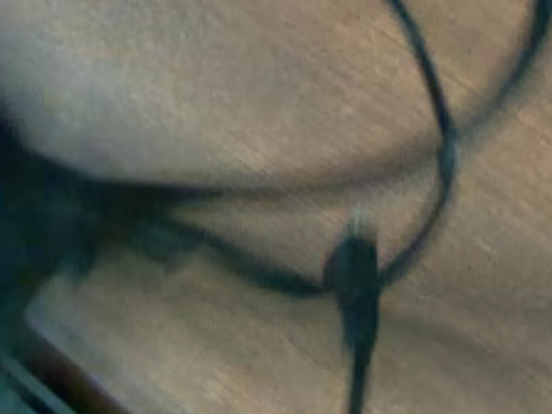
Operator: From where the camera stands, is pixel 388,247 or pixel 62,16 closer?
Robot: pixel 388,247
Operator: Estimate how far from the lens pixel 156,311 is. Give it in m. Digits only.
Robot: 0.441
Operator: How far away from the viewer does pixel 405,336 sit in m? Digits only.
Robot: 0.402
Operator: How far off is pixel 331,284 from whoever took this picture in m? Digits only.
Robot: 0.418
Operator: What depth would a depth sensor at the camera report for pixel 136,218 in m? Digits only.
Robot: 0.456
